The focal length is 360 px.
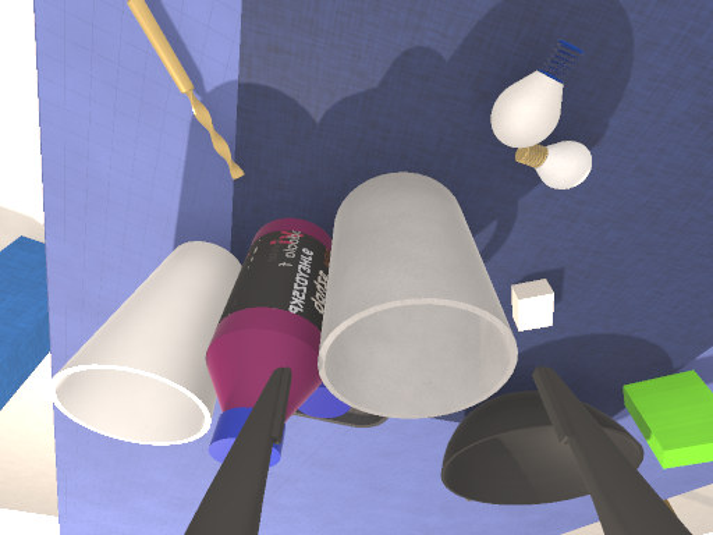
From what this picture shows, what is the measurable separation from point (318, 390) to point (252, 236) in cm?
15.6

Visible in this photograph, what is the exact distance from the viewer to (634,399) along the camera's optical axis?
34.4 cm

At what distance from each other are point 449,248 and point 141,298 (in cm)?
16.8

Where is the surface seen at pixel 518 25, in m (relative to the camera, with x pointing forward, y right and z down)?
(0.171, 0.077, -0.115)

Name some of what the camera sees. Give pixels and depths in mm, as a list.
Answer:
- mug (414, 344): 221 mm
- bottle (270, 326): 167 mm
- bulb (534, 101): 165 mm
- bowl (521, 453): 416 mm
- cup (153, 347): 173 mm
- block (532, 304): 265 mm

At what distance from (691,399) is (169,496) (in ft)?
2.299

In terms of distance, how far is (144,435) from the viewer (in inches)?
8.18

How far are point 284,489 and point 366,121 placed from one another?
0.560 meters

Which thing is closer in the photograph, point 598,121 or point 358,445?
point 598,121

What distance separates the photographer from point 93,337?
7.07 inches

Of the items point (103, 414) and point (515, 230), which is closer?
point (103, 414)

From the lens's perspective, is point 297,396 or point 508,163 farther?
point 508,163

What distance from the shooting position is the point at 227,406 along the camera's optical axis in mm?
157

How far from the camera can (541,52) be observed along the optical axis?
0.178 m

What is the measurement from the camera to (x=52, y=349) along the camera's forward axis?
1.108 ft

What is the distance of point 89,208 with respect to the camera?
0.789 ft

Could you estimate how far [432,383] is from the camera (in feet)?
0.648

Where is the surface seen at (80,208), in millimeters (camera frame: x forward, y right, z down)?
(241, -186, -40)
